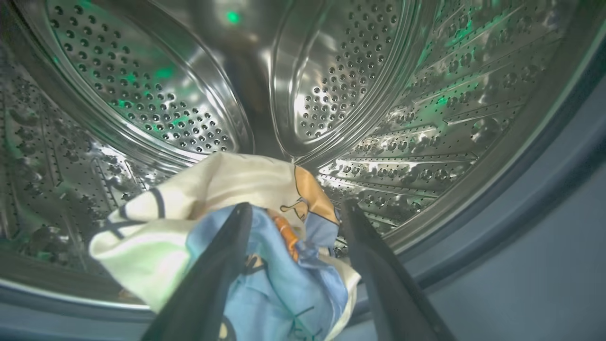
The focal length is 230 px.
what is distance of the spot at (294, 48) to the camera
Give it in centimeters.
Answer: It's roughly 32.2 centimeters from the lens.
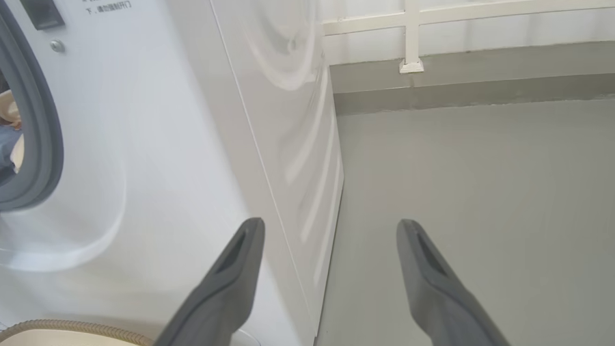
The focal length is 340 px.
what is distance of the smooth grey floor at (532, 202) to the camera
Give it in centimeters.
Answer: It's roughly 63.9 centimeters from the lens.
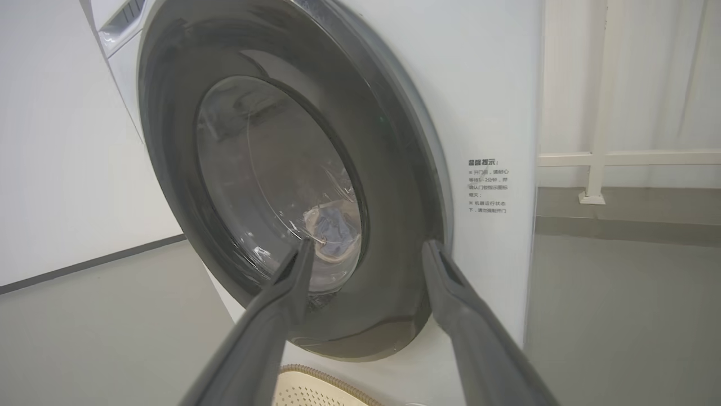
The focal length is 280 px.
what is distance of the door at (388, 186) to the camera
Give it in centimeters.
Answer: It's roughly 24.0 centimeters from the lens.
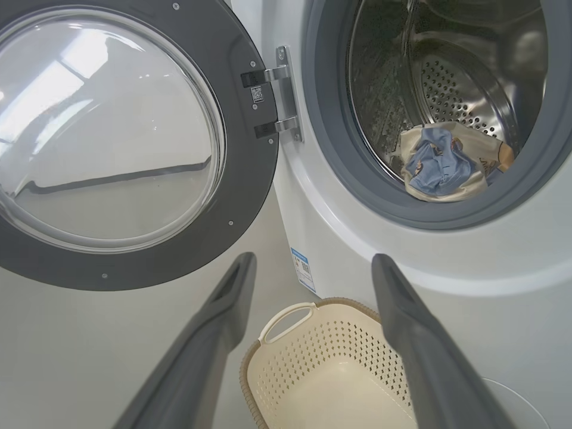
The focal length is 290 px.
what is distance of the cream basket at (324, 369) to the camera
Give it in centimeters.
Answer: It's roughly 54.5 centimeters from the lens.
